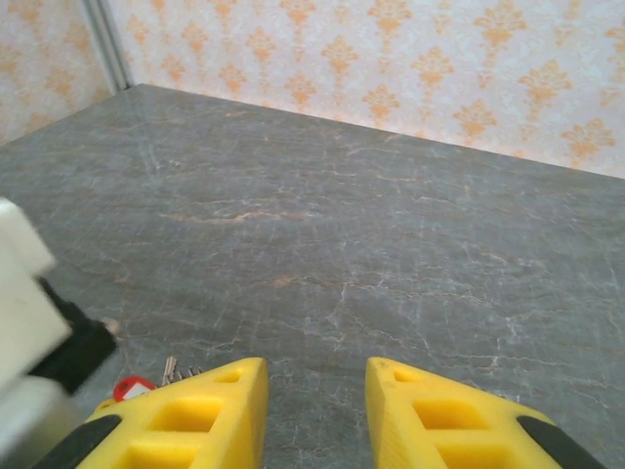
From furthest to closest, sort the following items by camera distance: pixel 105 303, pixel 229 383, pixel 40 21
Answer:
pixel 40 21
pixel 105 303
pixel 229 383

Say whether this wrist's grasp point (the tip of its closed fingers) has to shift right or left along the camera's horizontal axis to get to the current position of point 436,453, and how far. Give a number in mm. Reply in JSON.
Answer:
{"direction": "right", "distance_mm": 17}

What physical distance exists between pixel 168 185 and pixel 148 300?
0.194 meters

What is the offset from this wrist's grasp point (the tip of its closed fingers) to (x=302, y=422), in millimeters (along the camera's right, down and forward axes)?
(-10, 100, 176)

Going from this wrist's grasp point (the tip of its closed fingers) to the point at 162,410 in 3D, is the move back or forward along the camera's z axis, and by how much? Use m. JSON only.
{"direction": "back", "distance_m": 0.026}

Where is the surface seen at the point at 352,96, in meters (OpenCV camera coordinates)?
(0.057, -0.216, 0.609)

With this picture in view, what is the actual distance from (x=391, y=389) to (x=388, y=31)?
55.7 cm

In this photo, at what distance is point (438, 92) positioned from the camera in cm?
54.5

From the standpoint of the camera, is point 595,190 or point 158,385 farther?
point 595,190

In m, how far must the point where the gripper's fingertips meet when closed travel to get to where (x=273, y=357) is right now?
0.228

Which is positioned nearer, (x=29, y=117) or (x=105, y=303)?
(x=105, y=303)

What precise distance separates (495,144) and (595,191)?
0.465 feet

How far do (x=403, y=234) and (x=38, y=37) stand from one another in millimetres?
722

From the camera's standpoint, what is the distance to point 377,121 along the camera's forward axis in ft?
2.015

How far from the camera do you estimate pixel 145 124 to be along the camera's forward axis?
25.17 inches

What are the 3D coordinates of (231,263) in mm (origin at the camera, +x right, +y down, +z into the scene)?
(-86, 32, 388)

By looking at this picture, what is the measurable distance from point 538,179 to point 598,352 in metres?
0.255

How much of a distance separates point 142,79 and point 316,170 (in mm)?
525

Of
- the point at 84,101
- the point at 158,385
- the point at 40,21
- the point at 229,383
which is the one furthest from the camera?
the point at 84,101

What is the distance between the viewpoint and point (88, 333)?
0.272ft

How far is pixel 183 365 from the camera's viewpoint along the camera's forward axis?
30.4cm

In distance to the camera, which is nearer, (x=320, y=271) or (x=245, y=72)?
(x=320, y=271)

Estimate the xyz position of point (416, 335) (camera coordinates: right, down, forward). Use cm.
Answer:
(8.4, 8.8, 32.0)

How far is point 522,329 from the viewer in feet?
1.057

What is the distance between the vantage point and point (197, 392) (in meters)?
0.072

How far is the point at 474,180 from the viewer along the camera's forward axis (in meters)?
0.491

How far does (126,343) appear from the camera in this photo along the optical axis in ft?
1.050
